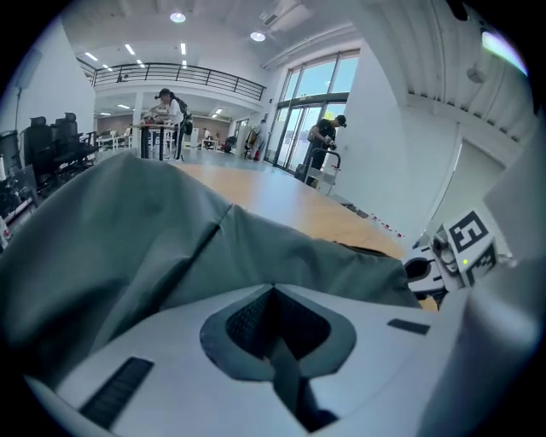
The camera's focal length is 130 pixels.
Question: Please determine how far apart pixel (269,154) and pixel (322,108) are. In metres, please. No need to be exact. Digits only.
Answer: 2.8

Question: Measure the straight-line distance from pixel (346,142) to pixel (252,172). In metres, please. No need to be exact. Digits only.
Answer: 2.8

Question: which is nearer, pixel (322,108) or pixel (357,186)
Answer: pixel (357,186)

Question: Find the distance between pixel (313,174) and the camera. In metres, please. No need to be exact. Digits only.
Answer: 1.9

